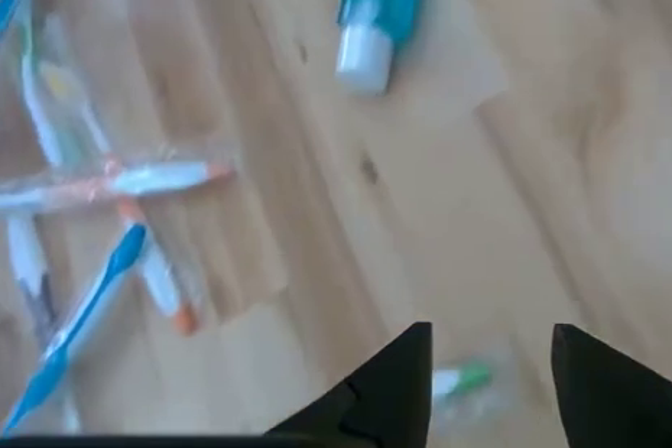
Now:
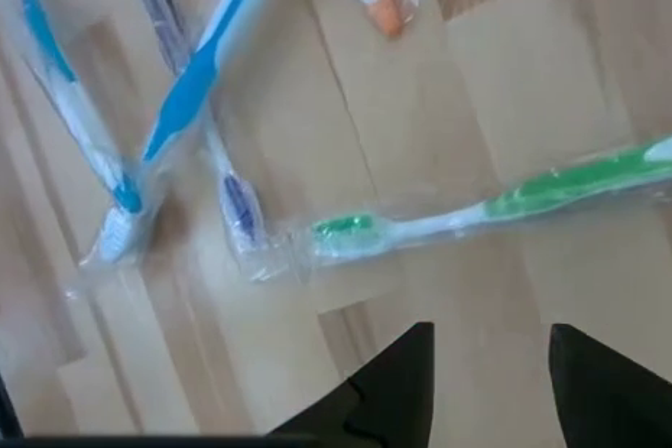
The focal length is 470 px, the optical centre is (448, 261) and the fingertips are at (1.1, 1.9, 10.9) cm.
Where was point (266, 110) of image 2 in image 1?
[107, 385]
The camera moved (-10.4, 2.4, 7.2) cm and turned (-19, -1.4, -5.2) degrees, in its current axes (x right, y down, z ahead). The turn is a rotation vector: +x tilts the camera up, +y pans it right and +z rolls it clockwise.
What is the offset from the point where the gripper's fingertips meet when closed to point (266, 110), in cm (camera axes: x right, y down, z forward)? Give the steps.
Match in image 1: (107, 385)
Lens distortion: small
Corrected for the turn = (107, 385) rotated by (19, 1.4, 5.2) degrees = (128, 196)
Shift in x = 128 − 266 = -138 px
Pixels from centre = 128 − 448 = -320 px
Depth = (focal length × move right − pixels from centre × move ahead) ÷ shift = (470 × (-10.4) − (-320) × 7.2) ÷ (-138) = (-4888 − (-2304)) ÷ (-138) = -2584 ÷ (-138) = 18.7 cm
Right of the camera = (x − centre x) × depth ÷ focal length = (266 − 448) × 18.7 ÷ 470 = -7.2 cm
Down from the camera = (y − centre y) × depth ÷ focal length = (110 − 261) × 18.7 ÷ 470 = -6.0 cm
From the fingertips = (right, down, depth) − fingertips = (-7.2, -6.0, 18.7) − (1.1, 1.9, 10.9) = (-8.3, -7.9, 7.8) cm
If I closed now, would that point be between the fingertips? no
